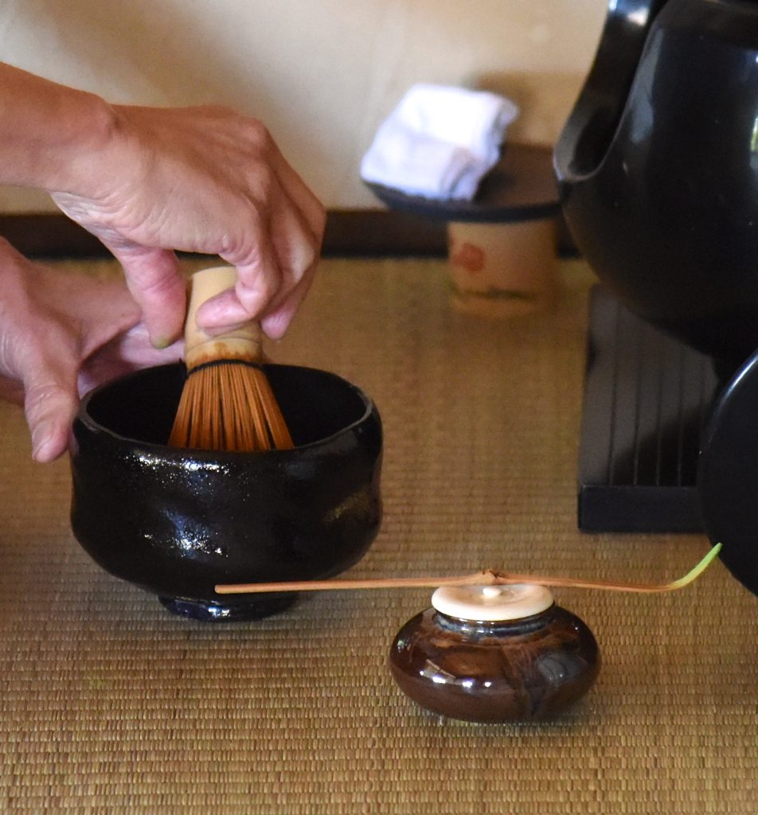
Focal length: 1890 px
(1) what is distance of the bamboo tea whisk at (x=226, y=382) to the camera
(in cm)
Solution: around 74.8 centimetres
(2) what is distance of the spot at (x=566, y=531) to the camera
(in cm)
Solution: around 83.5 centimetres
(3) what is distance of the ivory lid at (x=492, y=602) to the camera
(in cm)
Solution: around 66.4 centimetres
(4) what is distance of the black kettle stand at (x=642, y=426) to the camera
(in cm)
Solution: around 88.5 centimetres
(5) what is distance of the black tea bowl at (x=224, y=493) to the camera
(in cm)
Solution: around 69.0 centimetres
